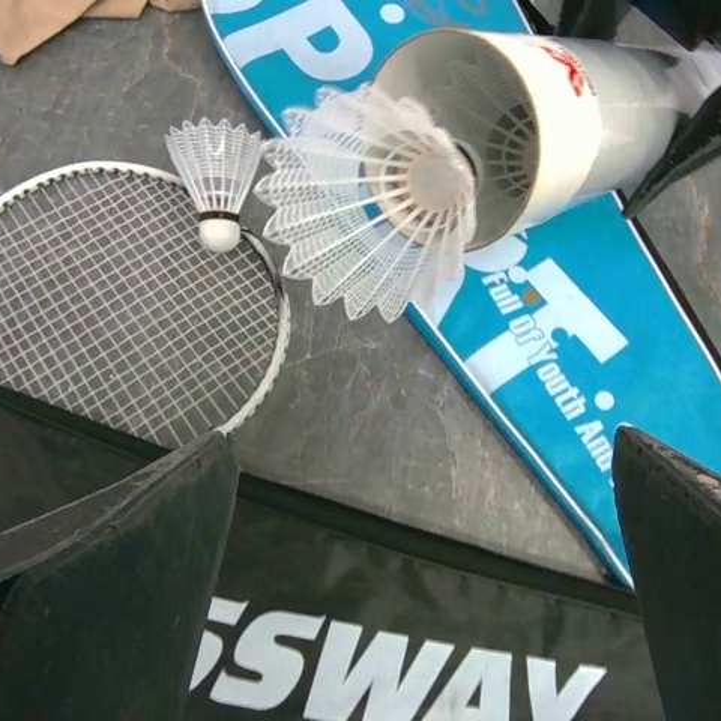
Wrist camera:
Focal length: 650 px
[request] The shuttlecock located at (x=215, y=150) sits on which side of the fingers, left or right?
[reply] The shuttlecock located at (x=215, y=150)? left.
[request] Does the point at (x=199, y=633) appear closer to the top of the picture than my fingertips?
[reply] No.
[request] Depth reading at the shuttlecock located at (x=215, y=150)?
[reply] 42.1 centimeters, roughly.
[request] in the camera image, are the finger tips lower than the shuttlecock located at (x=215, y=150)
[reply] Yes.
